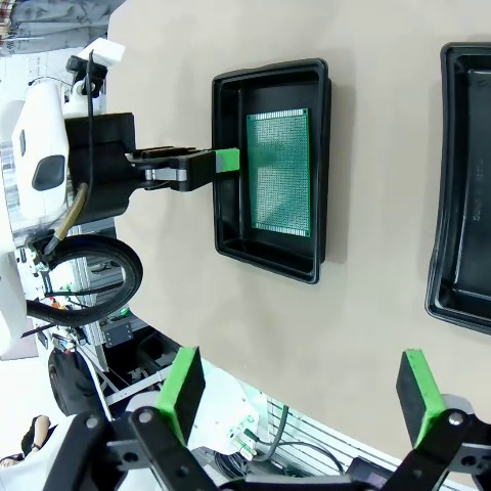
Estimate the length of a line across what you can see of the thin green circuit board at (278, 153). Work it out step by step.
Real size ≈ 12.0 cm
Endpoints: (277, 111), (280, 232)
Size in pixels = sqrt((280 - 277)^2 + (232 - 111)^2) = 121 px
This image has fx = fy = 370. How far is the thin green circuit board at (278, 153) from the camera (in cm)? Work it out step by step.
Distance = focal length * real size / size in pixels = 370 * 12.0 / 121 = 36.7 cm
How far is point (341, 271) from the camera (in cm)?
33.4
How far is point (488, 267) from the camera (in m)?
0.243
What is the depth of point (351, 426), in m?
0.372
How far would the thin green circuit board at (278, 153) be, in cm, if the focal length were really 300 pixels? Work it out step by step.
Distance = focal length * real size / size in pixels = 300 * 12.0 / 121 = 29.8 cm
